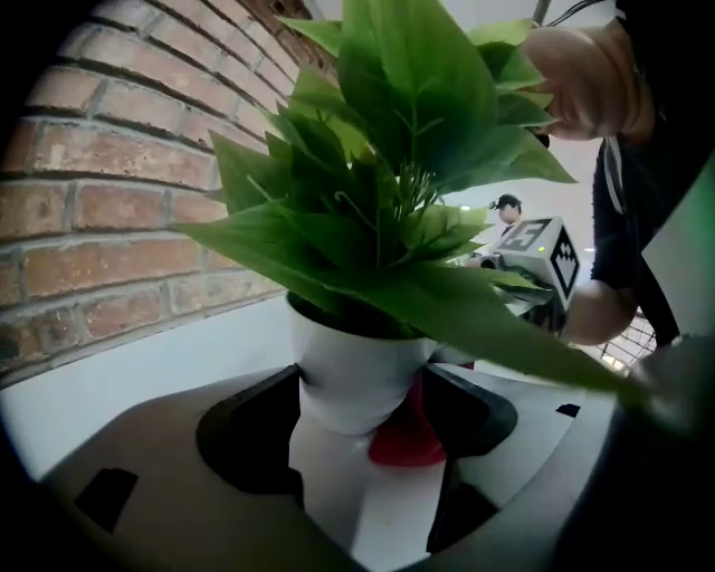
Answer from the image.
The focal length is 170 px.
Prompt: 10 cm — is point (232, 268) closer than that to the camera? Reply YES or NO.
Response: NO

